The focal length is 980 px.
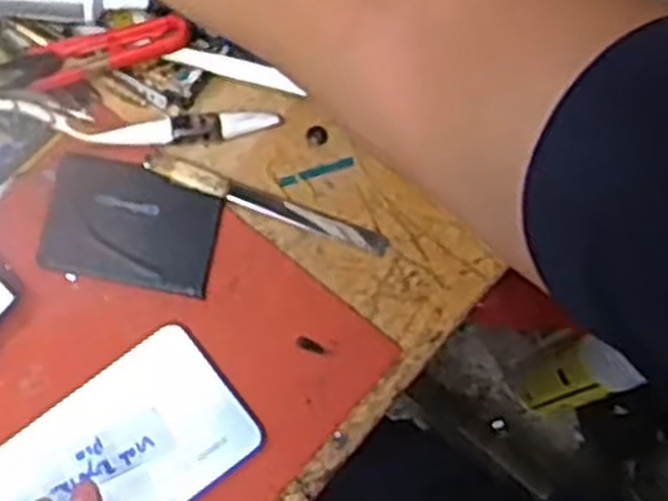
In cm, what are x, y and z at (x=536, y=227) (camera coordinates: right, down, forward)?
(5.8, -0.6, 29.5)

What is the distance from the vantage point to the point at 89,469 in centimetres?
43.7

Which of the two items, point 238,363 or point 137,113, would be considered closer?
point 238,363

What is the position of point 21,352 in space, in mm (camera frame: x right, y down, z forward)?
(-152, 49, 460)

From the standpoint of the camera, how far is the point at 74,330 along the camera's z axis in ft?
1.527

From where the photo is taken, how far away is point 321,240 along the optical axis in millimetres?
498

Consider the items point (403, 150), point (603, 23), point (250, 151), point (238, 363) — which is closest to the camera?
point (603, 23)

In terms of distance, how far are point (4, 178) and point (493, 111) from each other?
28.5cm

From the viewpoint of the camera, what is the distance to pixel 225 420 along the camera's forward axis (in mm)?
452

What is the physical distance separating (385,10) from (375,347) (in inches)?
7.80

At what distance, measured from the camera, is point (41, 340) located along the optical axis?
46.3cm

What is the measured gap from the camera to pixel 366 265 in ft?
1.631

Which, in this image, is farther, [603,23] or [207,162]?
[207,162]

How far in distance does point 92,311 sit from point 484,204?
0.756ft

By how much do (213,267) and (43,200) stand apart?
0.094 meters

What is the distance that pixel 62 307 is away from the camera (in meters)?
0.469

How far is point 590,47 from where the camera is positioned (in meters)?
0.284

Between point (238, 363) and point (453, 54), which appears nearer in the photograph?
point (453, 54)

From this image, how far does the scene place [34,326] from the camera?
465 mm

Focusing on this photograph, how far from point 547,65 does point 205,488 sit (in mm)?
253

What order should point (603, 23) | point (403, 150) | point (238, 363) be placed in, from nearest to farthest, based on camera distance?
point (603, 23), point (403, 150), point (238, 363)

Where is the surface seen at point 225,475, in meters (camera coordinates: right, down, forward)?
(-0.050, 0.104, 0.446)

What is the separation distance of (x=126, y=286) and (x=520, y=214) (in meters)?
0.234
